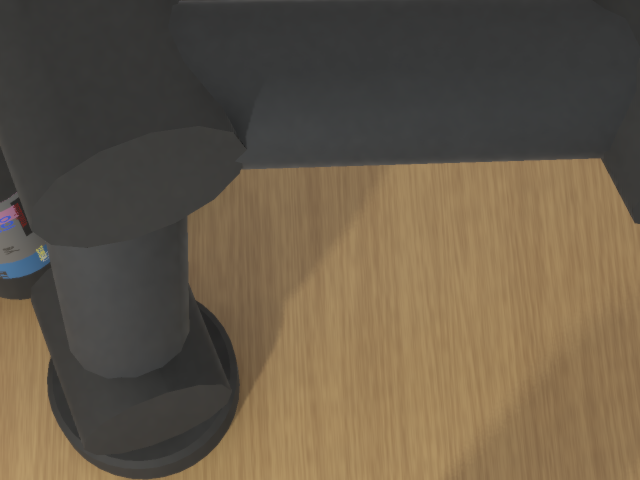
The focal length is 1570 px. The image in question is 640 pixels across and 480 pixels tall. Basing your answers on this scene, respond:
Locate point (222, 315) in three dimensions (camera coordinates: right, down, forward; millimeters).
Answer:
(-63, 49, 1017)

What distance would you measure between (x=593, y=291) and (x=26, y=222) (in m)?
0.367

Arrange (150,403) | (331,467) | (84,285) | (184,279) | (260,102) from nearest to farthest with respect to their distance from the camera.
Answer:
(260,102) → (84,285) → (184,279) → (150,403) → (331,467)

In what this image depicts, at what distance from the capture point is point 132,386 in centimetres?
85.9

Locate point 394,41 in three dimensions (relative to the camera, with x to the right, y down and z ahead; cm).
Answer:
(2.9, -7.8, 61.8)

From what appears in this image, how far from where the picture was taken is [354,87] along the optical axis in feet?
2.013

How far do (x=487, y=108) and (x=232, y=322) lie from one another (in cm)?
42.3

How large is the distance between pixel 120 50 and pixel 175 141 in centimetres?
4.0

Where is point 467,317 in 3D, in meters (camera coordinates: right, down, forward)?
(0.095, 0.050, 1.015)

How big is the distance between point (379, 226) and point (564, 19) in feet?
1.377

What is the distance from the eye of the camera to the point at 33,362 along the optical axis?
3.301 ft

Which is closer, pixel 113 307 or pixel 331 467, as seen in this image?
pixel 113 307

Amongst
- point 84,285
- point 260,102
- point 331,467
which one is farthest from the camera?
point 331,467

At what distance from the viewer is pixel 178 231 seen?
727mm

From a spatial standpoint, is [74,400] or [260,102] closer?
[260,102]

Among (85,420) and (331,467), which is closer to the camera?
(85,420)

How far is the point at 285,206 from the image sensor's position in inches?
41.13

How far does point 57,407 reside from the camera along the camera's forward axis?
3.145 ft

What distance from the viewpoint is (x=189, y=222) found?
1041mm

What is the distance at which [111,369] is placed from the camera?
0.850m

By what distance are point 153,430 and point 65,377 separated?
0.062 metres

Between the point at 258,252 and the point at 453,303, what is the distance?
13.2cm

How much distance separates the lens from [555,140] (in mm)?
639
